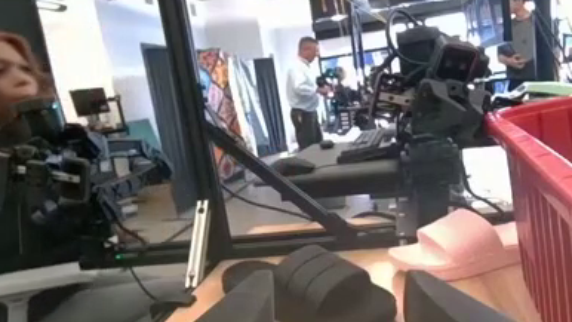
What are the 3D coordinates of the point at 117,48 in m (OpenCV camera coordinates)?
(-1.573, -1.046, 4.666)

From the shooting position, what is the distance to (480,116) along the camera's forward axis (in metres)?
0.547

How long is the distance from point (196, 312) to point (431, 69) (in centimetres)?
43.3

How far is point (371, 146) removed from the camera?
3.588 feet

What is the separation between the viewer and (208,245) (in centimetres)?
79.4

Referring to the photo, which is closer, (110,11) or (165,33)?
(165,33)

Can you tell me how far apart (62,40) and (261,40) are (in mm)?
1947

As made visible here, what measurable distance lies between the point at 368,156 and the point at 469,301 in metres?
1.031

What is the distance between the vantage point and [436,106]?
0.566m

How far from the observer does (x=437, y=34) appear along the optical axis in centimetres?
61.9

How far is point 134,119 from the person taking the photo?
470.9 centimetres

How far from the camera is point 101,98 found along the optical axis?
4443 millimetres

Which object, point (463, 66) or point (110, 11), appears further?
point (110, 11)

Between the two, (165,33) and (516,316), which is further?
(165,33)

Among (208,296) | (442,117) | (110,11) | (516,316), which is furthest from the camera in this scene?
(110,11)

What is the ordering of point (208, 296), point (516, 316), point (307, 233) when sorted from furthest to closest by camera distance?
point (307, 233) > point (208, 296) > point (516, 316)

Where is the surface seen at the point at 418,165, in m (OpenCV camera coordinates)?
(0.199, 0.007, 0.719)

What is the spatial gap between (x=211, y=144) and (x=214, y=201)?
0.095m

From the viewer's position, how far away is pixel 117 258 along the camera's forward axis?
889 mm

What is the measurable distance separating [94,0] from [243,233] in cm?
432.6

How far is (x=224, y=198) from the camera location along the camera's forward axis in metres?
0.831

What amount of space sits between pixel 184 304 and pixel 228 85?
4462mm

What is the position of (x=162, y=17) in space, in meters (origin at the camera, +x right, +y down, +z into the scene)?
(-0.186, -0.215, 0.752)
